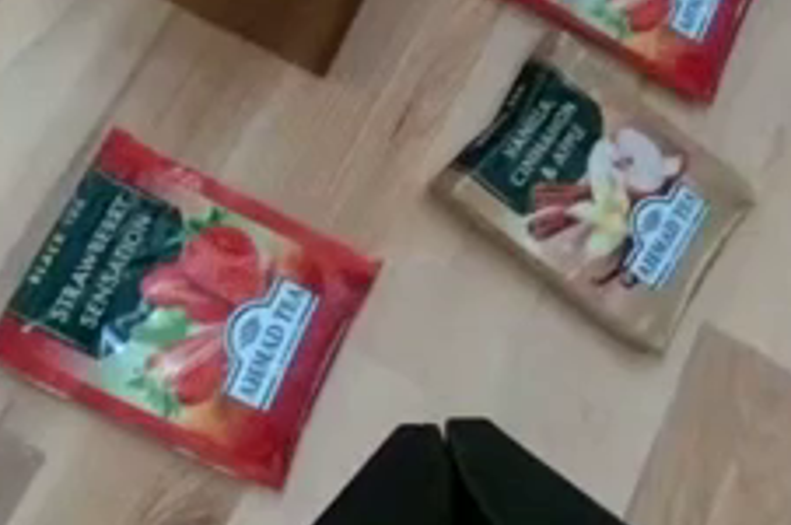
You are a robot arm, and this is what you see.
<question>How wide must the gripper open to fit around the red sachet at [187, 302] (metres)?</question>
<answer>0.075 metres</answer>
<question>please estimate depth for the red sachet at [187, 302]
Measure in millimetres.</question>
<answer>273 millimetres</answer>
